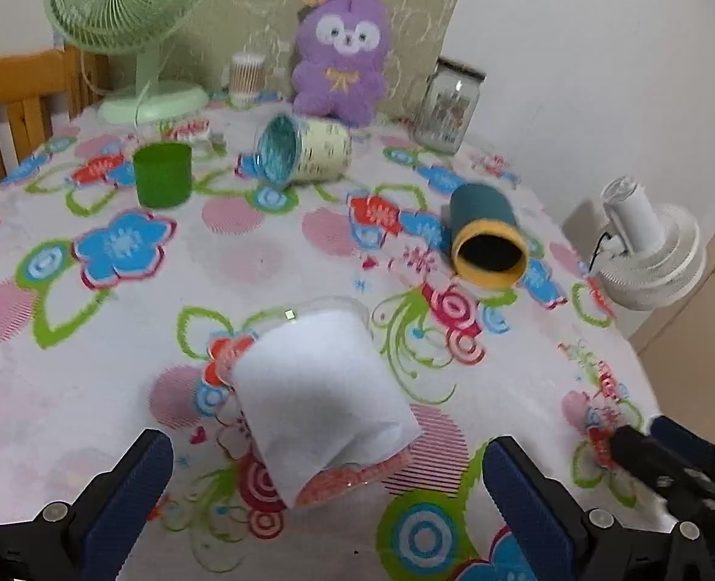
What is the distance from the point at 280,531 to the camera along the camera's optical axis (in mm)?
144

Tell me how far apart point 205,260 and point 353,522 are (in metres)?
0.200

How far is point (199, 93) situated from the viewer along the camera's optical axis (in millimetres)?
474

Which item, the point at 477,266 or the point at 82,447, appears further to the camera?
the point at 477,266

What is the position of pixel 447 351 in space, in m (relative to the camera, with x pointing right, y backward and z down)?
(0.062, -0.250, 0.041)

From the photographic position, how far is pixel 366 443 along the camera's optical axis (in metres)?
0.128

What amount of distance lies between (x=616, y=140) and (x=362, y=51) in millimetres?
620

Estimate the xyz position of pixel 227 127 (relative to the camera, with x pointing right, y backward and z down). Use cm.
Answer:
(-16.4, -43.5, -21.7)

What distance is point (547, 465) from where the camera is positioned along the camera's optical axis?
0.668ft

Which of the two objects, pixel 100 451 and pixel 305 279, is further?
pixel 305 279

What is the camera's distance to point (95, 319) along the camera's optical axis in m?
0.195

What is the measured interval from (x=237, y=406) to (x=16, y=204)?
32.1 cm

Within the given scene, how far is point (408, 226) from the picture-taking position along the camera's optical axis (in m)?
0.352

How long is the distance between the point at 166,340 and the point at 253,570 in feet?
0.454

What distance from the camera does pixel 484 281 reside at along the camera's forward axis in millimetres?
316

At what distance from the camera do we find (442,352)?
0.249 metres

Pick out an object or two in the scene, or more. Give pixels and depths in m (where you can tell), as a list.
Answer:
- green fan [127,5]
- green cup [162,174]: 0.264 m
- white paper sleeve [322,395]: 0.134 m

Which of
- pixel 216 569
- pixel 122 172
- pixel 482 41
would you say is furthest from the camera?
pixel 482 41
